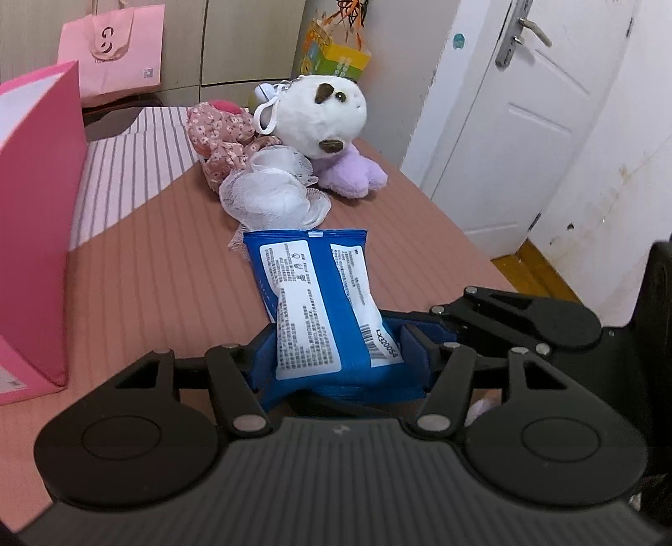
Looking at this photo, what's the depth of the surface at x=171, y=340 in meters?
=> 0.151 m.
Find which of the surface at x=256, y=175 and the surface at x=387, y=337 lies farther from the camera.
=> The more distant is the surface at x=256, y=175.
Which is the more faraway one, the surface at x=84, y=177 or the surface at x=314, y=249?
=> The farther one is the surface at x=84, y=177.
Which object lies further away from the lens, the surface at x=148, y=223 or the surface at x=415, y=241?
=> The surface at x=415, y=241.
If I drew a straight line from the surface at x=256, y=175 to the surface at x=171, y=340, how long would it be in meters?
=> approx 0.117 m
Now find how far the surface at x=314, y=249 is from the surface at x=387, y=337. Report lengths in meters.
=> 0.068 m
How far apart, point to point, are the surface at x=415, y=241 and the surface at x=148, y=223 in meters?
=> Just about 0.219 m.
